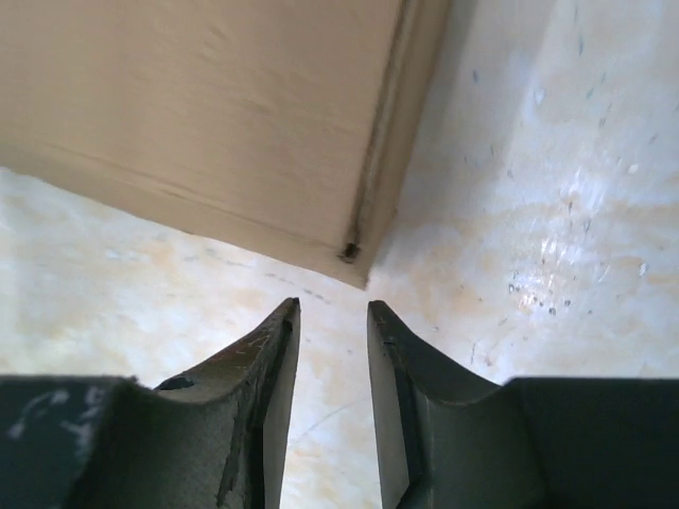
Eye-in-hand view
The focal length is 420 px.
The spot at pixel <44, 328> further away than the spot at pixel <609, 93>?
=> yes
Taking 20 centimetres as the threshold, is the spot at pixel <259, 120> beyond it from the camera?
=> no
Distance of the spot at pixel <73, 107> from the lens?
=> 15.6 centimetres
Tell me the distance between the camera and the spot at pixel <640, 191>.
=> 16.3 centimetres
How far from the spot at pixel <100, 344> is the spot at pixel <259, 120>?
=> 24.1 centimetres
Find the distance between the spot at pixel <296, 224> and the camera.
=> 14.9 centimetres
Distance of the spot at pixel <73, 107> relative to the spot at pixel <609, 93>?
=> 20.4 centimetres
